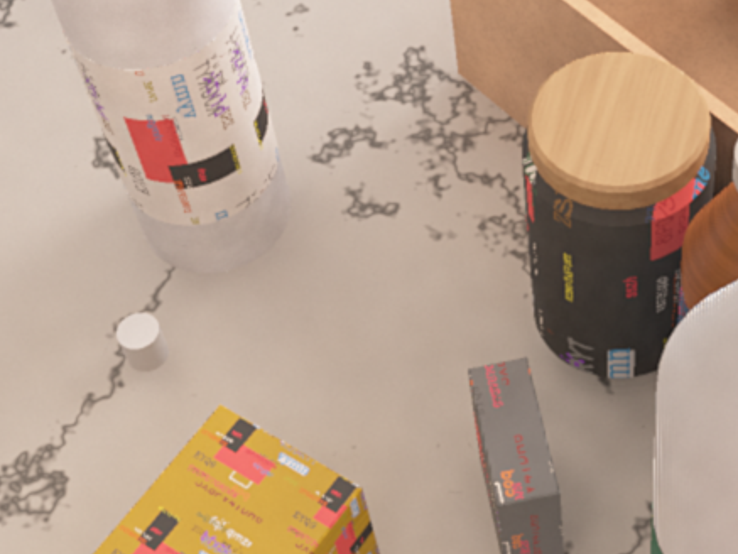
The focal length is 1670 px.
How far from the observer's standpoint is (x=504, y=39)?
2.685 feet

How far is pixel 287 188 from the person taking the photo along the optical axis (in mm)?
843

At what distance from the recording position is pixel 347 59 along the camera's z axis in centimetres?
90.2

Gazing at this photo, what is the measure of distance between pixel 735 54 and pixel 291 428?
30.9 centimetres

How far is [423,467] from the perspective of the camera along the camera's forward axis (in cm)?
75.6

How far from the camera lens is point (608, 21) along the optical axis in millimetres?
735

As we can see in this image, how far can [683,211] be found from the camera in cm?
67.0

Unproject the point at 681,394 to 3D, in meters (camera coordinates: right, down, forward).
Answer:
(0.091, 0.034, 0.482)

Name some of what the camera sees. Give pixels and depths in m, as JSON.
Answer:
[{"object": "cap", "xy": [142, 342], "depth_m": 0.788}]

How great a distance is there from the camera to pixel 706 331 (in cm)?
47.7

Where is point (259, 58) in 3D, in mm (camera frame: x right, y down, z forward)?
(-59, -118, 910)

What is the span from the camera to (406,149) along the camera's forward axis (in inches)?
33.92
